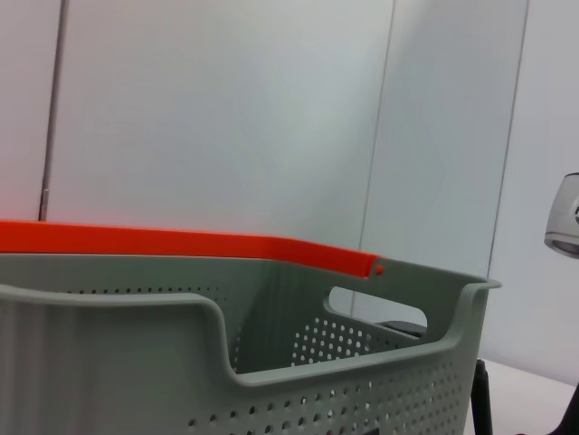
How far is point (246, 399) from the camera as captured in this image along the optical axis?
0.782 ft

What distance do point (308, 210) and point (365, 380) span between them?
0.356 metres

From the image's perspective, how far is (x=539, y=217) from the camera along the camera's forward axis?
3.000ft

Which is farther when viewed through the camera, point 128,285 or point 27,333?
point 128,285

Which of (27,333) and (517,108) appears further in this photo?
(517,108)

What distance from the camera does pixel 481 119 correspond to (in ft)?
2.912

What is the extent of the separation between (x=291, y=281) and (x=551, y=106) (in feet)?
1.986

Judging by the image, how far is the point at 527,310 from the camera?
0.922 metres

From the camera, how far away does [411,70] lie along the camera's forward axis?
74.0 cm

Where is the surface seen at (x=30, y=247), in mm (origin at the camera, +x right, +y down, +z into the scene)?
(-188, 20, 413)

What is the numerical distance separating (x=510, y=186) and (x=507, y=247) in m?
0.106

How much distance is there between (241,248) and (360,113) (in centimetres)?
24.9

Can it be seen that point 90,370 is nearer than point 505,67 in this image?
Yes

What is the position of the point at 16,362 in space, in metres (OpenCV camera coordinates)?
(-0.091, 0.048, 0.190)

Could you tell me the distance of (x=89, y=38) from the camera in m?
0.436

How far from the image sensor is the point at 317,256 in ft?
1.796

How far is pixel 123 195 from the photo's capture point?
0.473m

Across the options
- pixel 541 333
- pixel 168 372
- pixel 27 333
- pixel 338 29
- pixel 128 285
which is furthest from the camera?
pixel 541 333

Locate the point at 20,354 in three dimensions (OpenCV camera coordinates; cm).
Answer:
(-9.0, 4.5, 18.9)

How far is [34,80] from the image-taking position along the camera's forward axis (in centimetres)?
41.4

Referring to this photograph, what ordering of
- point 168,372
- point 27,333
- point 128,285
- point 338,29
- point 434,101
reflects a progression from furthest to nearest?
point 434,101
point 338,29
point 128,285
point 168,372
point 27,333

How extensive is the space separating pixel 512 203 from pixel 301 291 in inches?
21.65

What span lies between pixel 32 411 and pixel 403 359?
0.189 m
